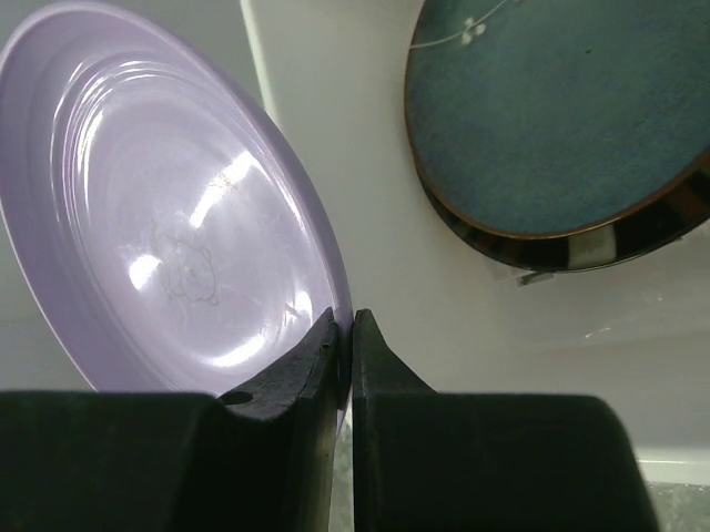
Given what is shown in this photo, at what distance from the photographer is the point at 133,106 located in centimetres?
16.6

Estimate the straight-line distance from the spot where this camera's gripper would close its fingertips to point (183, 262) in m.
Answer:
0.09

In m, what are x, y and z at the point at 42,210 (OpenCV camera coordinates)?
(-0.159, -0.027, 0.214)

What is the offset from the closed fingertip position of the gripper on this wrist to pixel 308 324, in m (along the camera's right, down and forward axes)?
(-0.015, 0.004, 0.014)

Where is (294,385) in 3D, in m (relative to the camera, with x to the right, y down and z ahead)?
(-0.013, 0.023, 0.082)

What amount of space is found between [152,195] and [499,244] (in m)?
0.20

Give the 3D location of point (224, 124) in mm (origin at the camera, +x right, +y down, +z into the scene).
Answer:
(-46, -46, 144)

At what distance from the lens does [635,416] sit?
0.29 metres

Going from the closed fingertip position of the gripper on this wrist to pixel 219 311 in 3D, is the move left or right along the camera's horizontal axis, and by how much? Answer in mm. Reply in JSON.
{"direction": "left", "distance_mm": 58}

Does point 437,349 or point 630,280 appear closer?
point 630,280

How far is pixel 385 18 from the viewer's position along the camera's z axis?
347mm

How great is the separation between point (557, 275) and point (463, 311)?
7.1 cm

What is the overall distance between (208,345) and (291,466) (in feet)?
0.54

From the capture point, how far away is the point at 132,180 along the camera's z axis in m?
0.19

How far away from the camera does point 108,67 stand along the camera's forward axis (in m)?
0.16

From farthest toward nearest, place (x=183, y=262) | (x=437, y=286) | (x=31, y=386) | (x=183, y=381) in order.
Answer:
(x=31, y=386) > (x=437, y=286) > (x=183, y=381) > (x=183, y=262)

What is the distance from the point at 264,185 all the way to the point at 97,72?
8.2 cm

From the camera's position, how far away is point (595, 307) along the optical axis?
0.29m

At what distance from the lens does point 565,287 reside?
0.30 metres

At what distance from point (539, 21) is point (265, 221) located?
0.706 feet

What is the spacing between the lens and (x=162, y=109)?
0.16m

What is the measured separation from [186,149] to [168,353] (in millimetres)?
113

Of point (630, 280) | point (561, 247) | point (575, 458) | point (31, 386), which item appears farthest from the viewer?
point (31, 386)

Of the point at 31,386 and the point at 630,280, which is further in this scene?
the point at 31,386

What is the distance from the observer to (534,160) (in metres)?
0.26

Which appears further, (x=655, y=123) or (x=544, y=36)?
(x=544, y=36)

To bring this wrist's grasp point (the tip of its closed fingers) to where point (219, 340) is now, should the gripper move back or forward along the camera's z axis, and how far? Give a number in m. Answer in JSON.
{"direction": "forward", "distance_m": 0.049}
